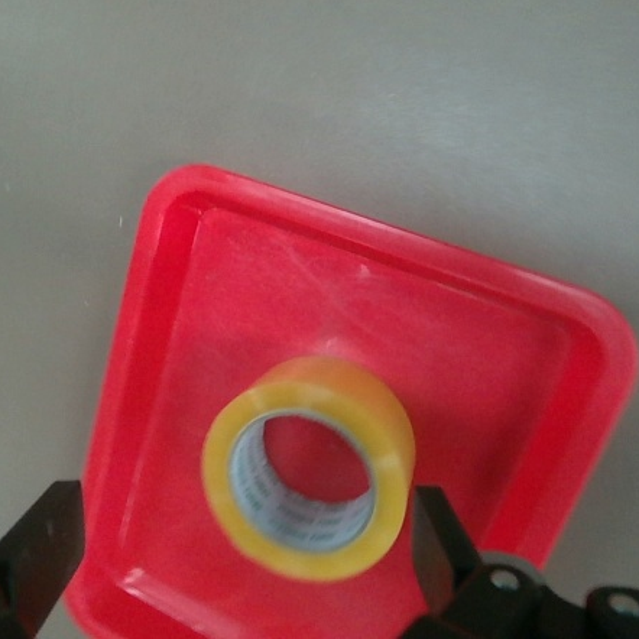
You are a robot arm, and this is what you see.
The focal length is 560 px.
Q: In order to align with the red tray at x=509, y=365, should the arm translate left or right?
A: Right
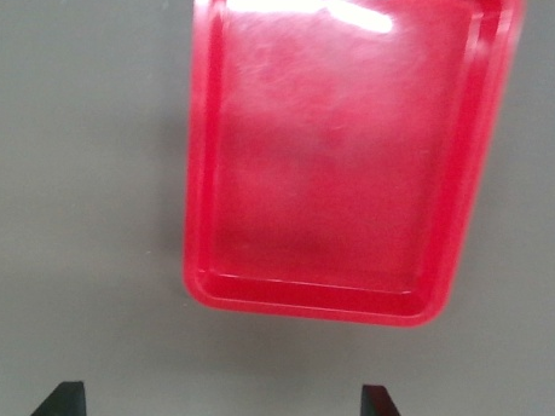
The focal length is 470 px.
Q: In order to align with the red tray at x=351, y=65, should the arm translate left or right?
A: Right
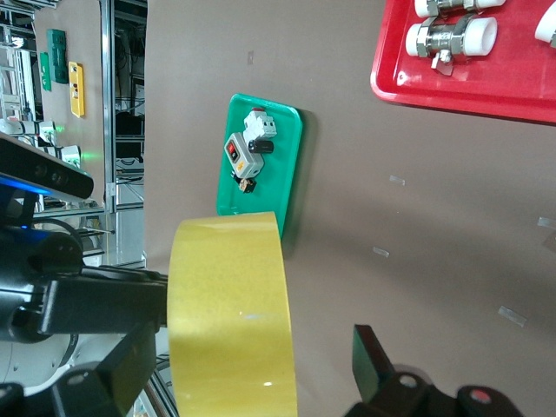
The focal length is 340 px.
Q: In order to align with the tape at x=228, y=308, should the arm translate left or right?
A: Left
